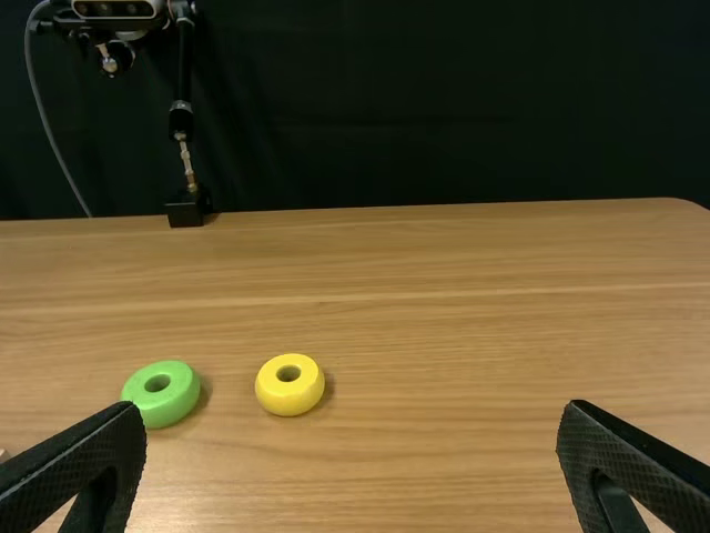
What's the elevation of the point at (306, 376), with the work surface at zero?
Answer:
2.1 centimeters.
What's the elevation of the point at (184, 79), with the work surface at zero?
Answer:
17.6 centimeters.
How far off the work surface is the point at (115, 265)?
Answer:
0.0 centimeters.
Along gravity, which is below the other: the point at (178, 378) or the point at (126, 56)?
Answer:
The point at (178, 378).
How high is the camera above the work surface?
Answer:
23.8 centimeters.
